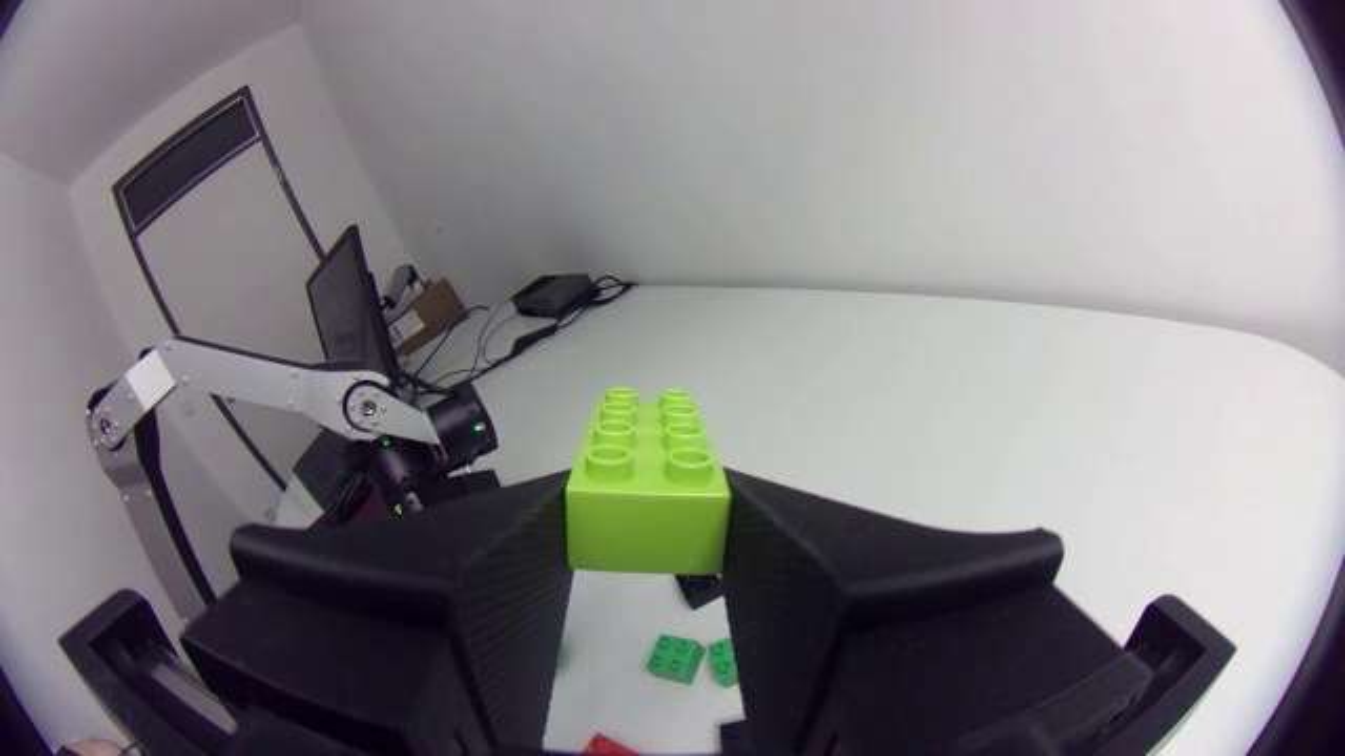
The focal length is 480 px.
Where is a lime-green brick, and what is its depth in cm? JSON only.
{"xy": [646, 490], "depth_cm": 9.6}
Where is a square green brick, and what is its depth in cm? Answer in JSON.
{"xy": [721, 664], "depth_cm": 27.1}
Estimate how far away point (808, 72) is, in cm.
50.6
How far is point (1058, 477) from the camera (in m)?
0.27
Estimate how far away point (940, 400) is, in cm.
40.8
